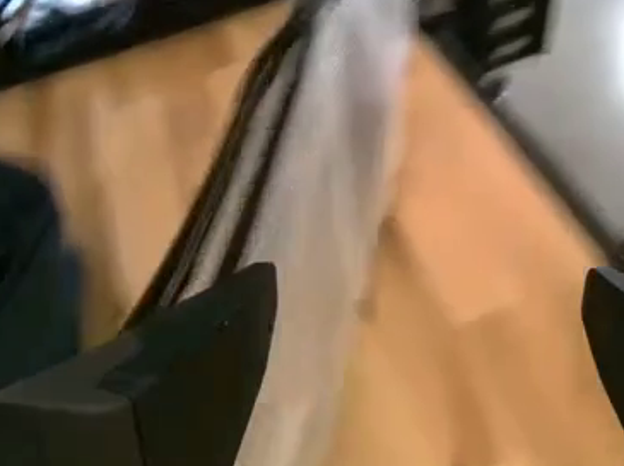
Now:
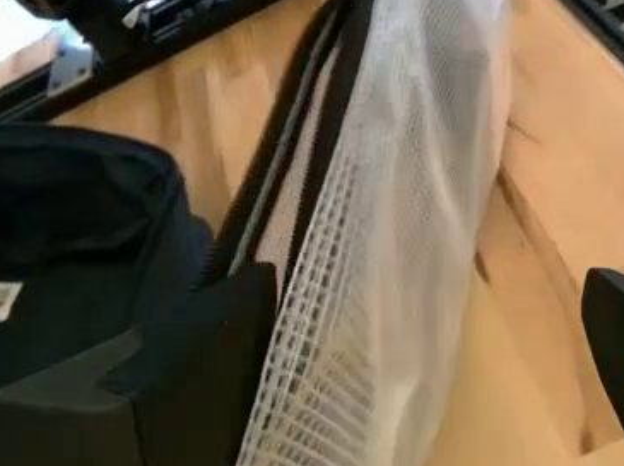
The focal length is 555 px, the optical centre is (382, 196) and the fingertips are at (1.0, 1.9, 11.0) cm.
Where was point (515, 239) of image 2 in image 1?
[398, 279]
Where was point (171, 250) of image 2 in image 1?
[41, 279]
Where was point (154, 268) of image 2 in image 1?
[18, 299]
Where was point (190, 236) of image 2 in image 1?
[62, 264]
